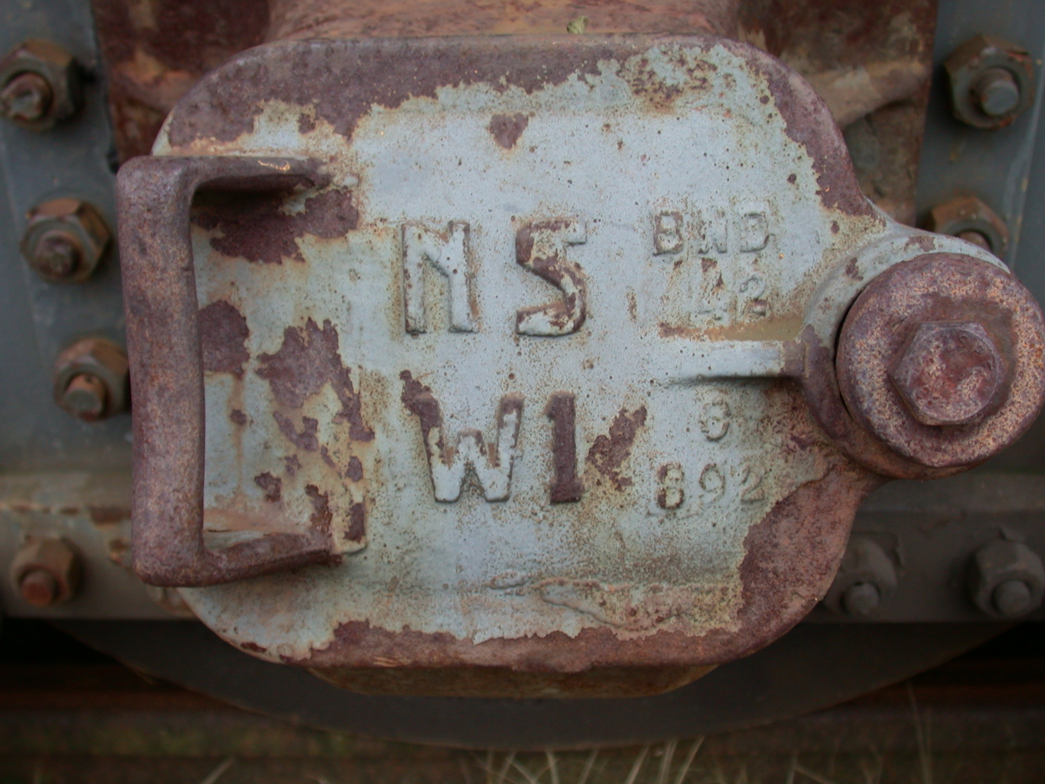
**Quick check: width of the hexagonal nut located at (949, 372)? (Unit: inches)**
1.5 inches

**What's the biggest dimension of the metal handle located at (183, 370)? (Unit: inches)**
5.8 inches

